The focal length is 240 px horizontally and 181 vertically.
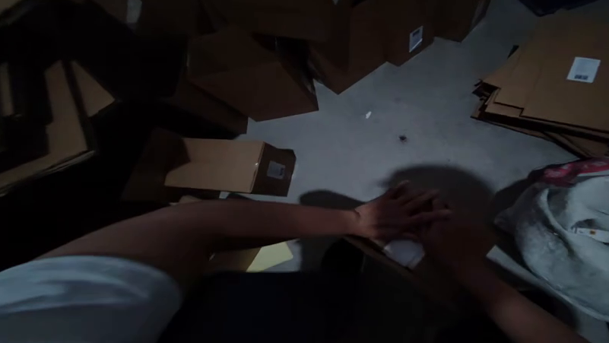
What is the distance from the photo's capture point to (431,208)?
1.240 ft

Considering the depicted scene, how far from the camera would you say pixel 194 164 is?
0.597 m

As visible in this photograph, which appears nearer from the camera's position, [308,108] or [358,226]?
[358,226]

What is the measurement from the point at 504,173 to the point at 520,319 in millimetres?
437

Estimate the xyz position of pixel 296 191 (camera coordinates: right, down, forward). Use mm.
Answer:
(-18, 79, 728)

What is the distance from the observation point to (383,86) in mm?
707

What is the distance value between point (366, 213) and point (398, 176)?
24.9cm

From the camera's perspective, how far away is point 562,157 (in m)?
0.458

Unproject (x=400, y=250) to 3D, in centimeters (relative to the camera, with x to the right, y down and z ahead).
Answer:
(17.1, 19.2, 40.4)

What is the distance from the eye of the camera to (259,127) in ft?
2.734

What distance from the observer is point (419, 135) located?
61.5 centimetres

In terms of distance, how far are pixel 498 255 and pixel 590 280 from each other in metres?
0.259

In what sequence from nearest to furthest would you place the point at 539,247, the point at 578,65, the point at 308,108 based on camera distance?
the point at 539,247 → the point at 578,65 → the point at 308,108

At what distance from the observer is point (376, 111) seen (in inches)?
26.98

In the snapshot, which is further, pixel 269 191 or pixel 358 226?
pixel 269 191

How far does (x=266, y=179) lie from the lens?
625 millimetres

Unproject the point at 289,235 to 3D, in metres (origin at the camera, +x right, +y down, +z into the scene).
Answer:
(-0.017, 0.113, 0.331)

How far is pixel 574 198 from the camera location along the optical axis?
0.237 meters

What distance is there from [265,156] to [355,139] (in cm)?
26.7

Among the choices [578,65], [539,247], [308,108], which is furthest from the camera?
[308,108]

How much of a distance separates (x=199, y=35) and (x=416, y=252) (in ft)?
2.594

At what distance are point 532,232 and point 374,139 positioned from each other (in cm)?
47.6
